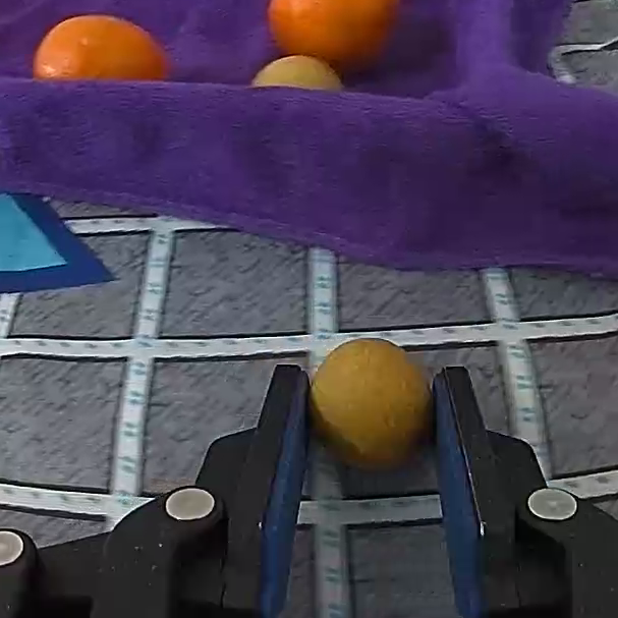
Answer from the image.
1. Not the pixel distance, the real one: how far is the small yellow fruit @ (372, 398) from the purple towel @ (451, 155)? Reply in plain English.
Roughly 5.9 centimetres in a straight line.
2. What does the small yellow fruit @ (372, 398) measure across? Reply in plain English.
Somewhere near 2.1 centimetres.
3. From the camera, how far is the small yellow fruit @ (372, 398)? Reply in plain English.
I'd estimate 10.7 centimetres.
